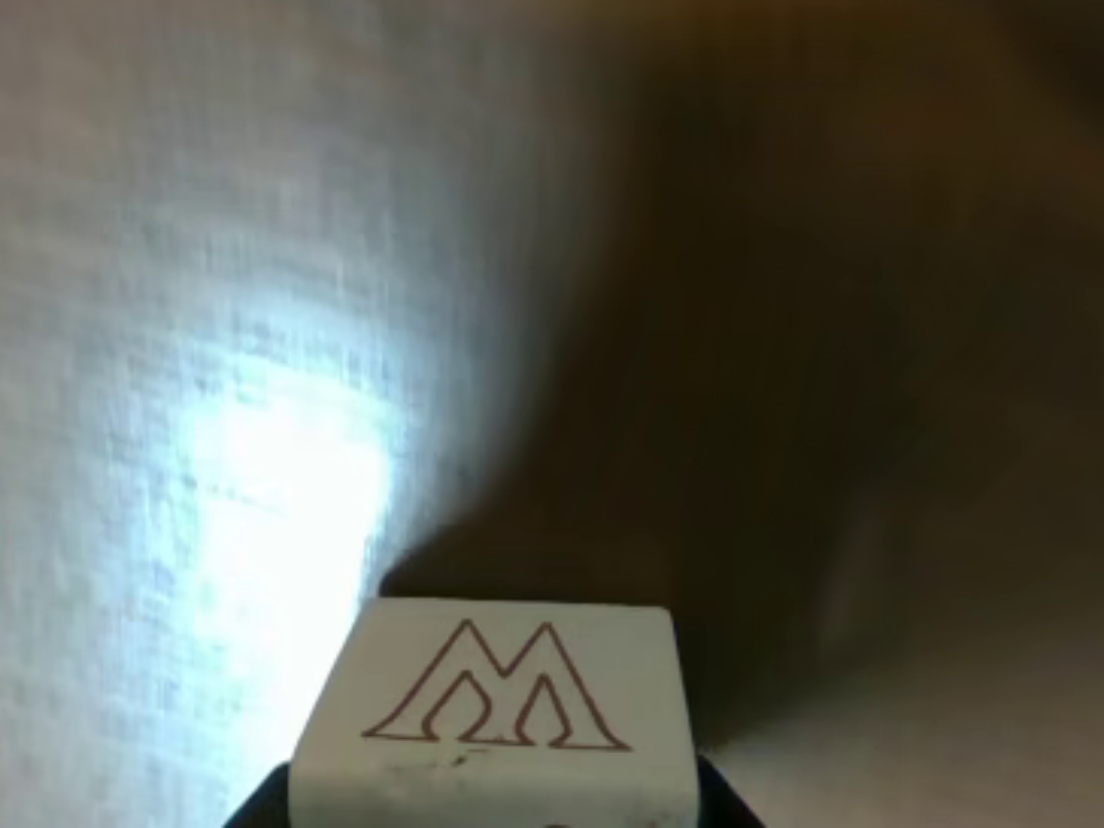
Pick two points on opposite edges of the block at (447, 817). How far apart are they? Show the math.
True size ≈ 3.0 cm
Endpoints: (292, 817), (696, 817)
Size in the image = 696 − 292 = 404 px
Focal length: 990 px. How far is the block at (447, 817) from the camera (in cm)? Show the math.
Distance = focal length × true size / size in the image = 990 × 3.0 / 404 = 7.4 cm
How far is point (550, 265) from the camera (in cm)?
8.6
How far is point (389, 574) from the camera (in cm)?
10.0
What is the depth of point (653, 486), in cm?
9.2
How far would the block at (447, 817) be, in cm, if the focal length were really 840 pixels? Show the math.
Distance = focal length × true size / size in the image = 840 × 3.0 / 404 = 6.2 cm
